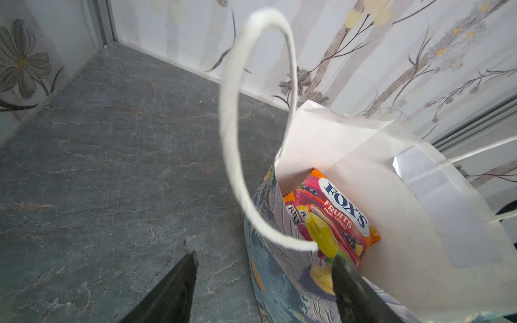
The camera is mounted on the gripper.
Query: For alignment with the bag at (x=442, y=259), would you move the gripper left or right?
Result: right
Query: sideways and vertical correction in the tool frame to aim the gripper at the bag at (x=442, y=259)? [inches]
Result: 7.7 inches to the right, 3.6 inches down
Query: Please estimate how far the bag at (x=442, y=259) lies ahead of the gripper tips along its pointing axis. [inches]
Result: around 2.6 inches
